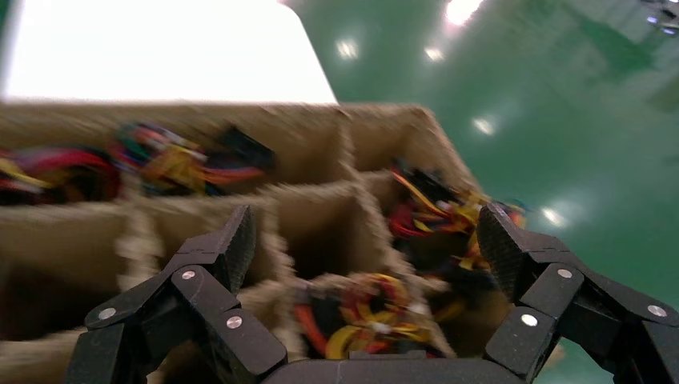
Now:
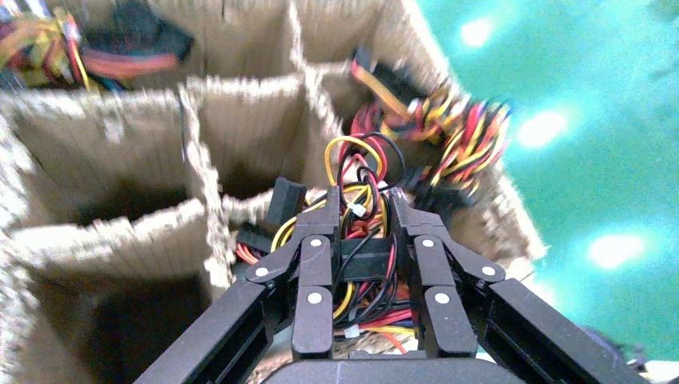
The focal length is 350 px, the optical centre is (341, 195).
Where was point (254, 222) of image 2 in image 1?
[321, 298]
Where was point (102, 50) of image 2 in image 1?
[213, 166]
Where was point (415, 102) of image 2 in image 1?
[445, 201]
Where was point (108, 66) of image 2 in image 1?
[215, 177]
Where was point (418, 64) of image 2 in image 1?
[444, 168]
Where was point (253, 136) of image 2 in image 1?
[312, 227]
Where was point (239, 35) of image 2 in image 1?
[303, 149]
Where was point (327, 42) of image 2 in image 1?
[370, 151]
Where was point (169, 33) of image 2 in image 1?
[257, 151]
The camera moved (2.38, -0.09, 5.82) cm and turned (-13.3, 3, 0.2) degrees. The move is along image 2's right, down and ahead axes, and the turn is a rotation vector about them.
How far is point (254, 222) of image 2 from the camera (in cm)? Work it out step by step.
Same point in image 1: (321, 298)
Lens distortion: small
Corrected for the turn = (321, 298) rotated by (13.3, -3, -0.2) degrees = (304, 214)
Disparity in x = 304 - 254 = 50 px
Pixels from centre = 304 - 341 = -37 px
Depth = (focal length · move right - pixels from centre · move ahead) / disparity = (350 · 2.38 - (-37) · 5.82) / 50 = (833 - (-215.34)) / 50 = 1048.34 / 50 = 21.0 cm
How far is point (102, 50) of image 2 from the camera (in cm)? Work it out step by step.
Same point in image 1: (213, 166)
Lens distortion: small
Corrected for the turn = (213, 166) rotated by (13.3, -3, -0.2) degrees = (185, 80)
Disparity in x = 185 - 102 = 83 px
Pixels from centre = 185 - 341 = -156 px
Depth = (focal length · move right - pixels from centre · move ahead) / disparity = (350 · 2.38 - (-156) · 5.82) / 83 = (833 - (-907.92)) / 83 = 1740.92 / 83 = 21.0 cm
